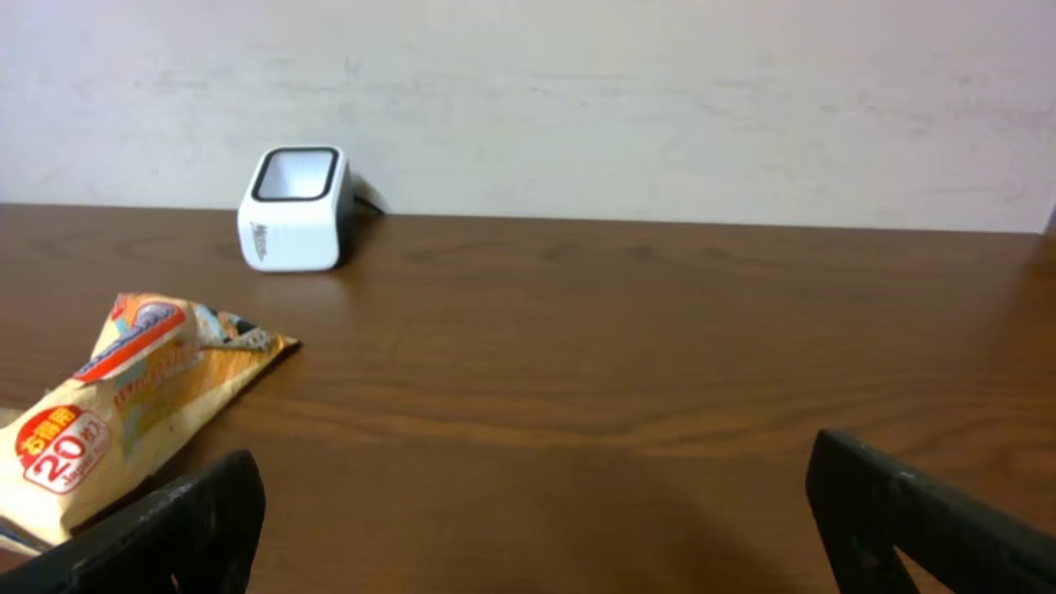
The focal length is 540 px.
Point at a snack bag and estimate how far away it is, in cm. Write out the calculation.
Location: (177, 353)
Edges: (80, 370), (164, 461)
Size in the image = √((164 - 80)² + (461 - 370)²) = 124 px
Actual size ≈ 6.5 cm
Distance = focal length × actual size / size in the image = 540 × 6.5 / 124 = 28.3 cm
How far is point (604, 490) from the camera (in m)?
0.291
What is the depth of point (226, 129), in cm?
57.8
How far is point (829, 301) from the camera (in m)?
0.462
